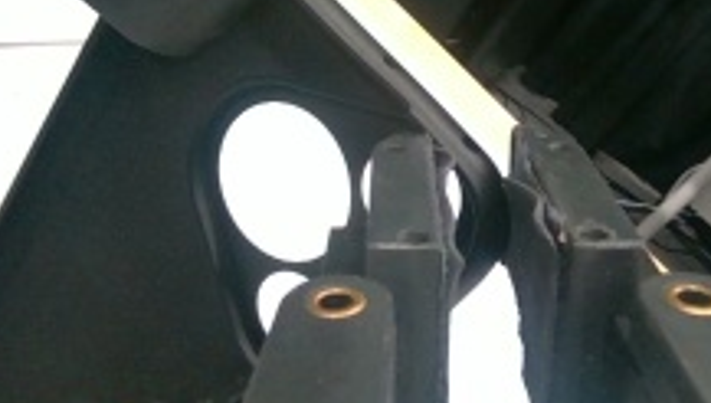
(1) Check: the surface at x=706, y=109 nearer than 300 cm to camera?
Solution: yes
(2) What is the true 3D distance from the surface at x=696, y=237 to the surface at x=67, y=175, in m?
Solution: 2.088 m
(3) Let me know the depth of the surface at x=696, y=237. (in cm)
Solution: 195.8 cm
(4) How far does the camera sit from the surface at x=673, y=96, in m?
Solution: 1.981 m
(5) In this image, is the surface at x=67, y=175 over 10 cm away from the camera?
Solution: yes
